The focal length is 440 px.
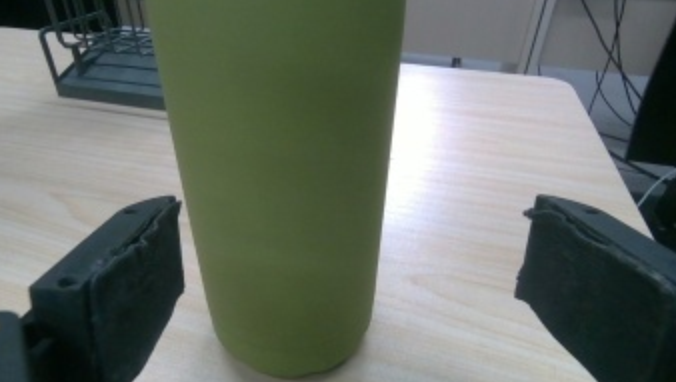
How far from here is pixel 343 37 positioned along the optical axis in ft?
0.335

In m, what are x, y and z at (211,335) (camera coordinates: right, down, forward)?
(-0.056, 0.064, 0.189)

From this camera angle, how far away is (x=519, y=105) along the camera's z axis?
417 mm

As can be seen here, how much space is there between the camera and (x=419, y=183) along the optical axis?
298 mm

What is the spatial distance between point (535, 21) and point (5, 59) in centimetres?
146.8

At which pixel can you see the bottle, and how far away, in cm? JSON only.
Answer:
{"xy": [279, 149], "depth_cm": 11.3}

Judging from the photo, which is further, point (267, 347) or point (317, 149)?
point (267, 347)

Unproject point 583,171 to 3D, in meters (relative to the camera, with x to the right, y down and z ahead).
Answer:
(0.173, -0.014, 0.318)

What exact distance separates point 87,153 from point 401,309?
258 millimetres

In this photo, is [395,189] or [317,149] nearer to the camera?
[317,149]

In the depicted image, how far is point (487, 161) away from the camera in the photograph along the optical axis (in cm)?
32.6

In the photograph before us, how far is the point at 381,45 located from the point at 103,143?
11.58 inches

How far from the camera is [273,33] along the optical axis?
3.83 inches

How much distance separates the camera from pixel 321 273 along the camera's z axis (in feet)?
0.460

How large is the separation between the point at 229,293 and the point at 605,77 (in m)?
1.672

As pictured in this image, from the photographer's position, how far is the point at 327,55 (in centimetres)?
10.3

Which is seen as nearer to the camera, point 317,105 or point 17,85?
point 317,105

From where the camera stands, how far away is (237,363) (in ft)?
0.583
